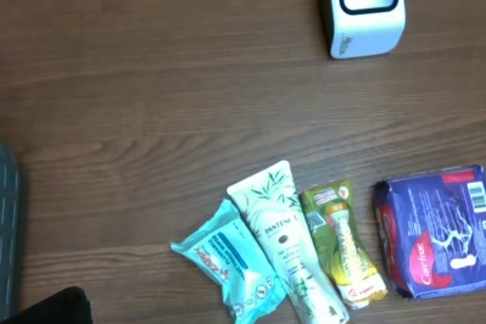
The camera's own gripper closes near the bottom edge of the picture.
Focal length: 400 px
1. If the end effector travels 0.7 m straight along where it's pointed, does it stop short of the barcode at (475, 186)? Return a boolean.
False
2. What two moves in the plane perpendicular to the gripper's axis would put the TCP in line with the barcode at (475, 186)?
0.202 m to the right / 0.134 m down
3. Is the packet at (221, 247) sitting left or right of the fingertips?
Left
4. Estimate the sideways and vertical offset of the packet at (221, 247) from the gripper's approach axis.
0.074 m to the left / 0.185 m down
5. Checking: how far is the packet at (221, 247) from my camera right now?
Approx. 0.418 m
